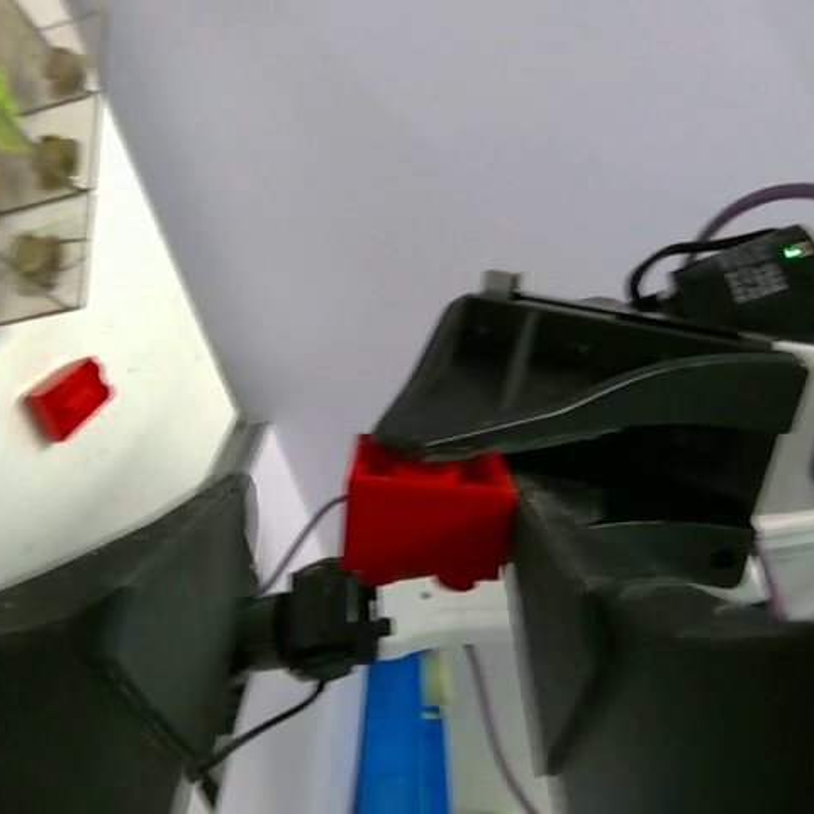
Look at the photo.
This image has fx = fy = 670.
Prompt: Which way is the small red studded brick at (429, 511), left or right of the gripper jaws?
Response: Pretty sure it's right.

